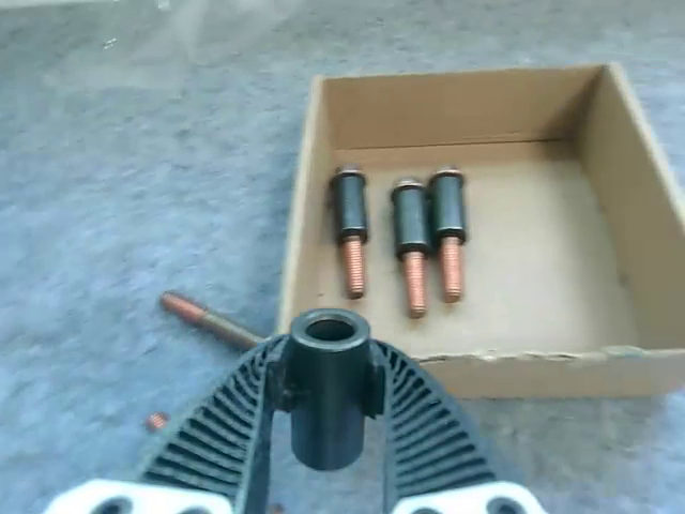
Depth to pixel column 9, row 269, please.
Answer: Somewhere near 25.5 centimeters.
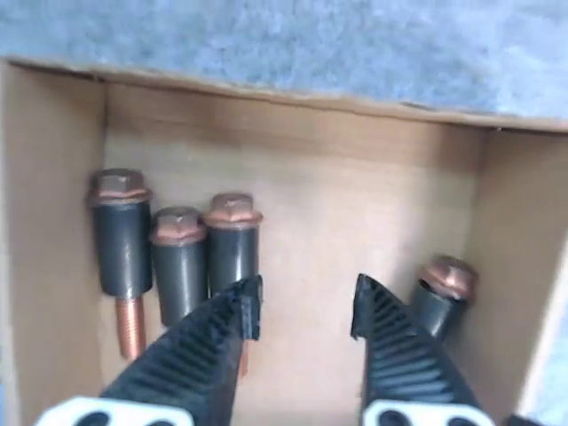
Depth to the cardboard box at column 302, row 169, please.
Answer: Somewhere near 14.6 centimeters.
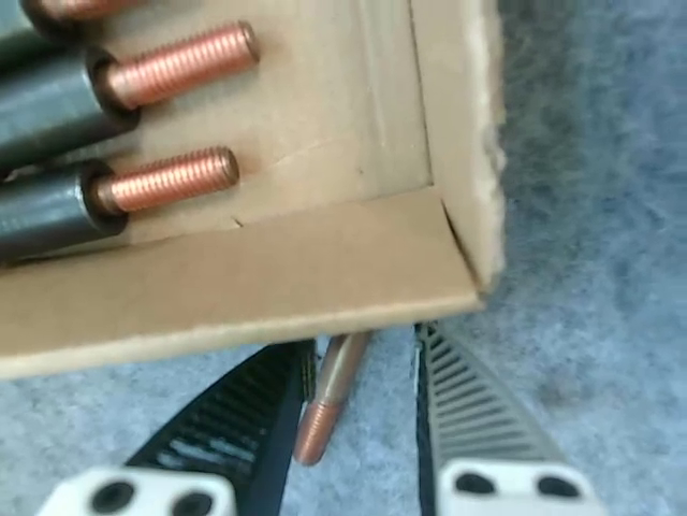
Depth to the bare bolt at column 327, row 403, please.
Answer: Somewhere near 13.9 centimeters.
